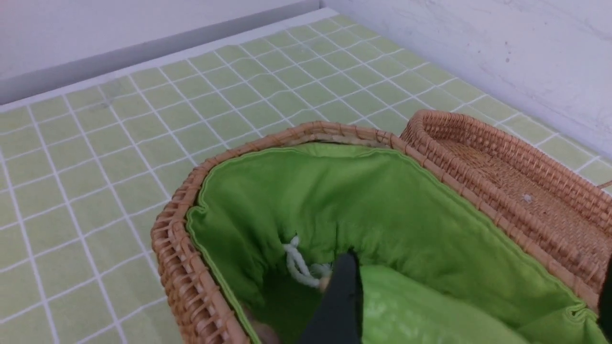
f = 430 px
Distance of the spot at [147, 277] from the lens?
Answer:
I'd estimate 0.345 m.
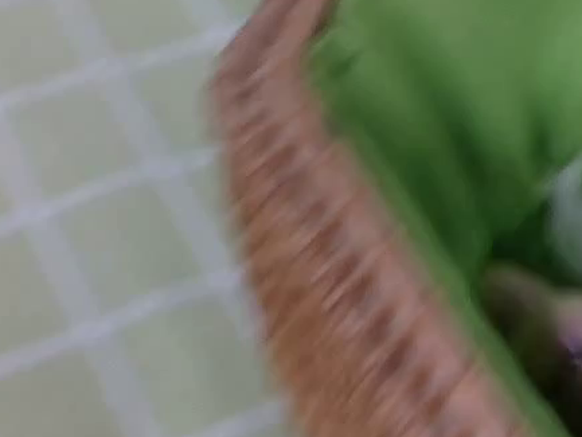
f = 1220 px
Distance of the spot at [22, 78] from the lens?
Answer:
I'd estimate 0.428 m.
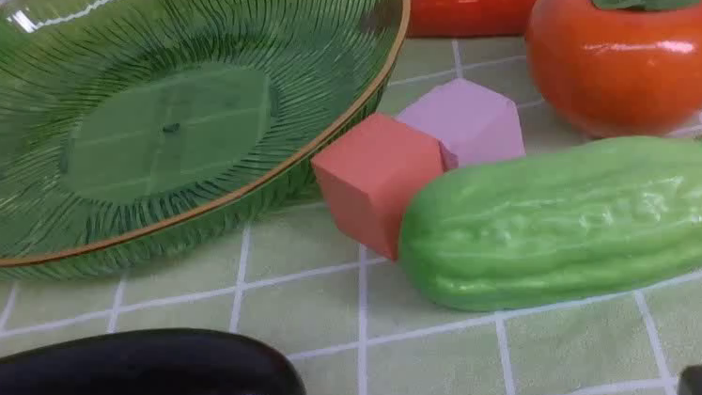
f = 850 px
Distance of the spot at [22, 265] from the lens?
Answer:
I'd estimate 0.320 m.
